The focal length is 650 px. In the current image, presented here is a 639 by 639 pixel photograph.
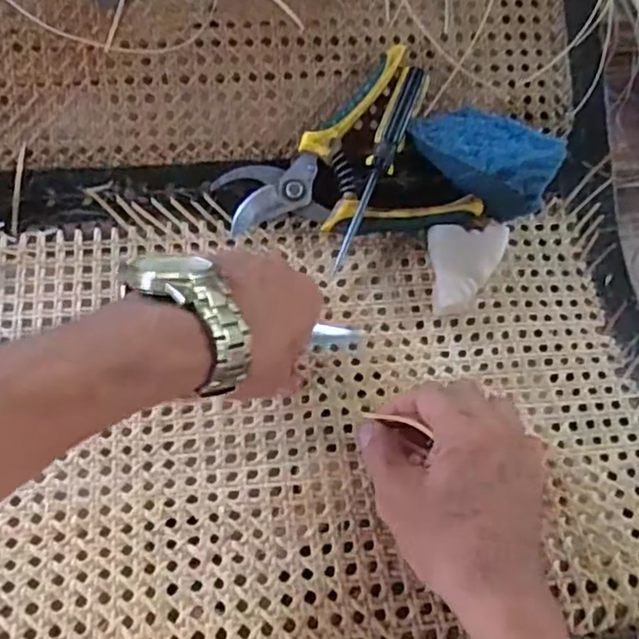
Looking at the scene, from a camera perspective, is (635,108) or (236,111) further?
(635,108)

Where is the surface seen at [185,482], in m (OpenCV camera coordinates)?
(-0.081, 0.098, 0.395)

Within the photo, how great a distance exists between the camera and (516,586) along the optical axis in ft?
1.03

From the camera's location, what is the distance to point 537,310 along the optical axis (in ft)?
1.60

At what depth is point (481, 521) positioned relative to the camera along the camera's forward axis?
32.5 centimetres

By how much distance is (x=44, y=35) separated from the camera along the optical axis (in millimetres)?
467

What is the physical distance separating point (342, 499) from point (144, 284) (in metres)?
0.18

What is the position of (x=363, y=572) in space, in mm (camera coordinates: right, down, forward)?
(26, 146, 377)

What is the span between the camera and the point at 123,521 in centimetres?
38.2

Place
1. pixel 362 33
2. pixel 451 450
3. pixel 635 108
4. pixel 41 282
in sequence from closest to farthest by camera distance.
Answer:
pixel 451 450 → pixel 41 282 → pixel 362 33 → pixel 635 108

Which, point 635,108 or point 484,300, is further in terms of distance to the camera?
point 635,108

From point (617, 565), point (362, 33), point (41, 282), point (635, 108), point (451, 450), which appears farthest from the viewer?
point (635, 108)

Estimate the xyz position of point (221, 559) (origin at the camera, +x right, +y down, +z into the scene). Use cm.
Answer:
(-5.7, 13.8, 37.6)

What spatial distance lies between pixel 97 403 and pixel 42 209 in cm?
26.5

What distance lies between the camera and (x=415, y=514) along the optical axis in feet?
1.13

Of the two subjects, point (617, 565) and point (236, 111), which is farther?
point (236, 111)

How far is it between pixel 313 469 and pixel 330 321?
10.5 centimetres

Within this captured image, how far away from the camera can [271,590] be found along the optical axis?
369 millimetres

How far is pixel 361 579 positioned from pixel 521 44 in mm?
415

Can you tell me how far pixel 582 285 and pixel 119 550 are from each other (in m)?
0.38

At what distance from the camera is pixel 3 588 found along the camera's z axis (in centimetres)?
36.0

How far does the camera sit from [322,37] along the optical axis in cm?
49.6

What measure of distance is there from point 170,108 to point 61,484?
27.3cm
